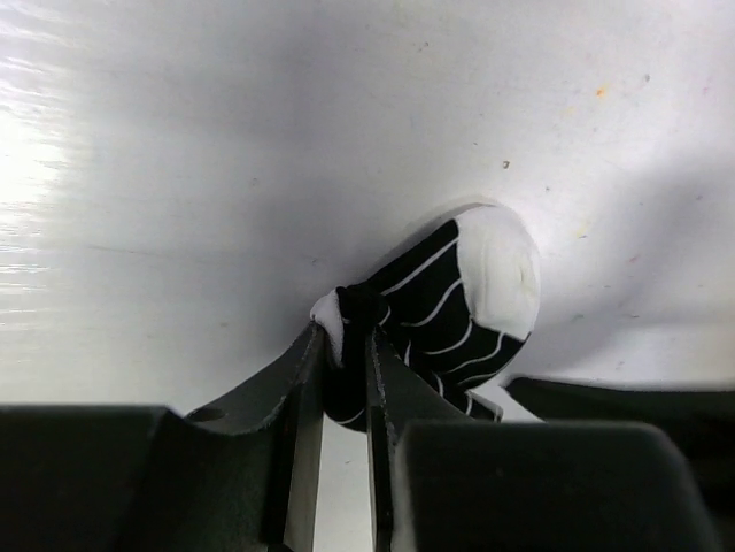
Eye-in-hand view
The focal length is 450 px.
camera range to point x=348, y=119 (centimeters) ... 12.9
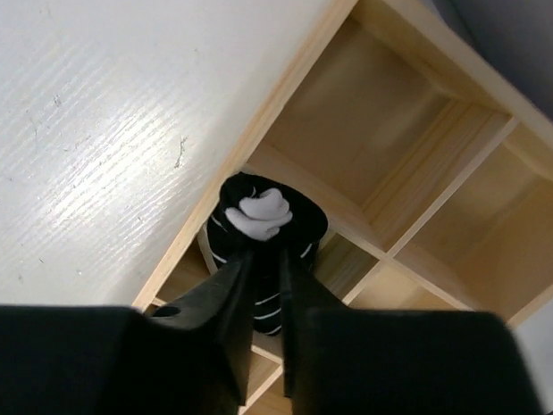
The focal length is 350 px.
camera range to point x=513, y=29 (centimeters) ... 16.0
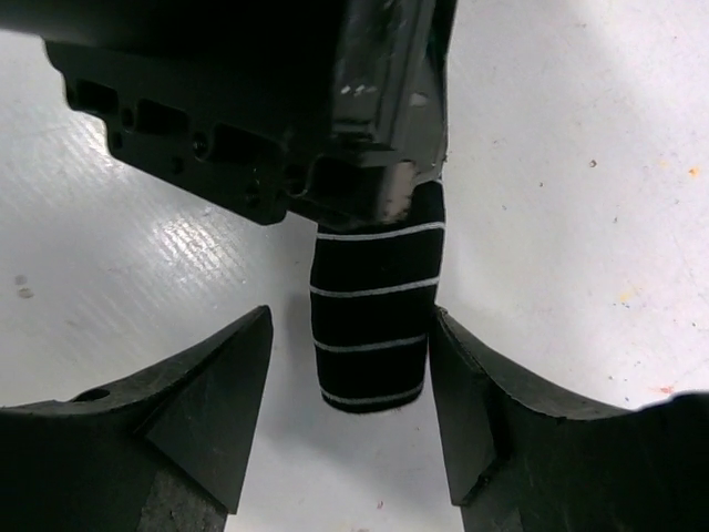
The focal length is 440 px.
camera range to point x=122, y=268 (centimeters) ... 16.2
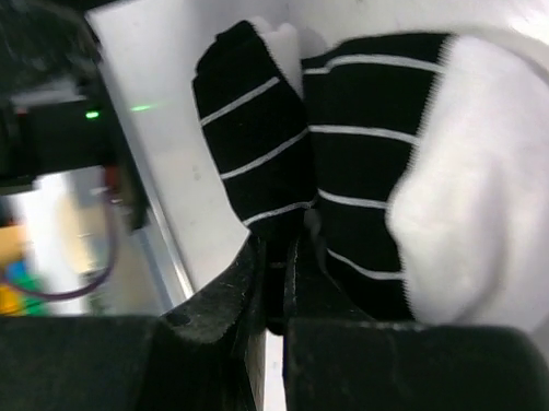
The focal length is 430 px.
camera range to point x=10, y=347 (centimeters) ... 3.4
